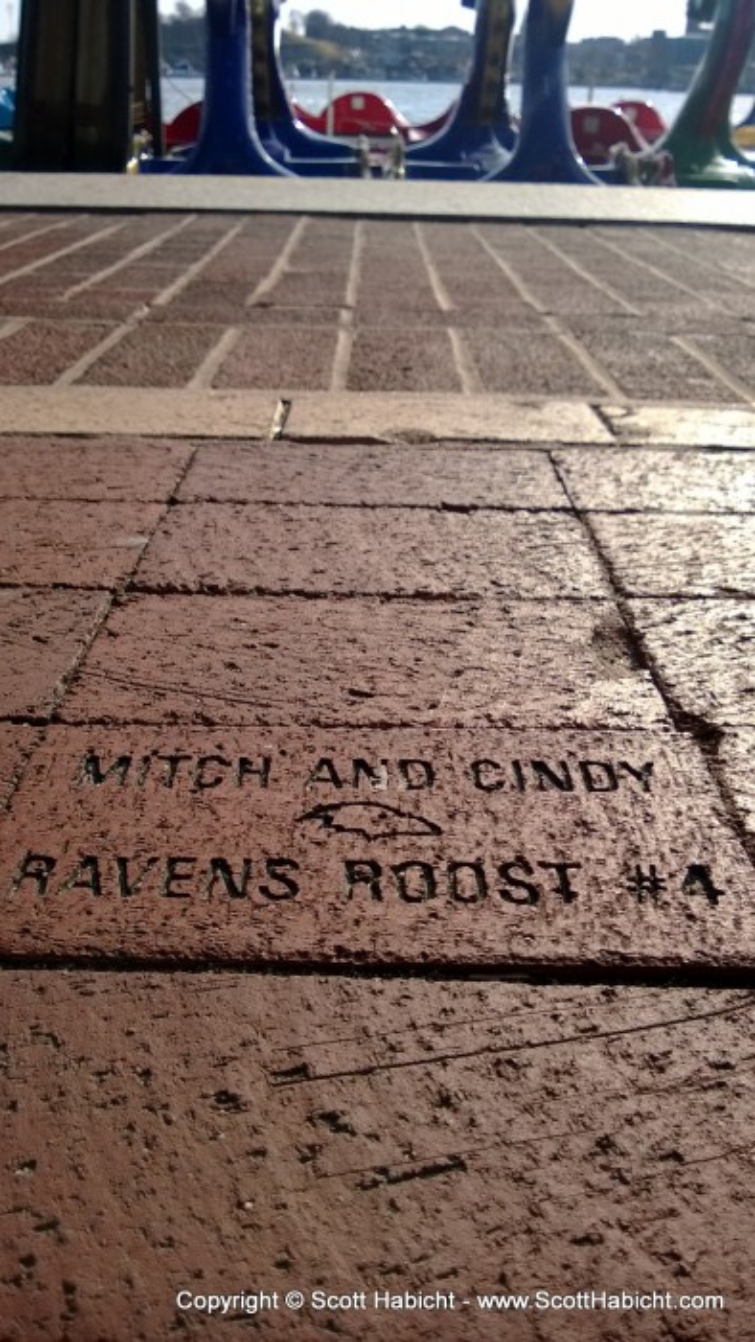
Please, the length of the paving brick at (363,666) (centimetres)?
I'd say 20.0 centimetres.
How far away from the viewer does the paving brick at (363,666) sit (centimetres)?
Looks like 75.9 centimetres.
